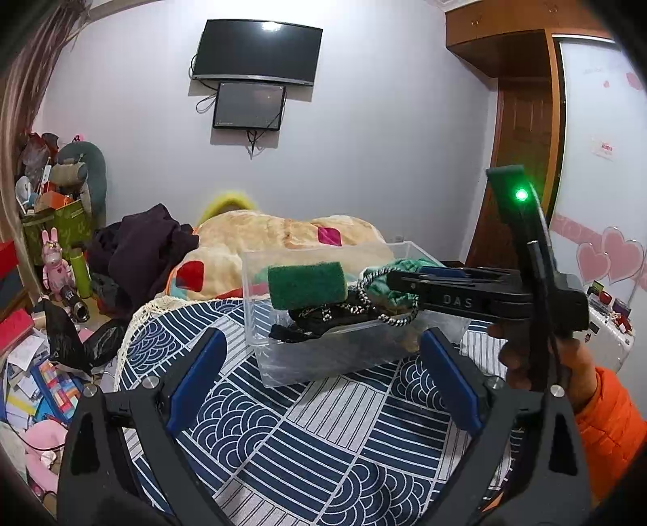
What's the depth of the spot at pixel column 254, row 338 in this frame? It's roughly 18.6 centimetres from the lens.
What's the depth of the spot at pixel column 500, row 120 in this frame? It's roughly 160.2 centimetres from the lens.
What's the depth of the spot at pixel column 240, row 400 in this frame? It's roughly 20.1 centimetres from the lens.
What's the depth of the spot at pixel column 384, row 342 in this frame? It's roughly 22.8 centimetres from the lens.
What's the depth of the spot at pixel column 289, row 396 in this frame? It's roughly 21.3 centimetres from the lens.
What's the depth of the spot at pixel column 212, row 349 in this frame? It's roughly 9.5 centimetres from the lens.
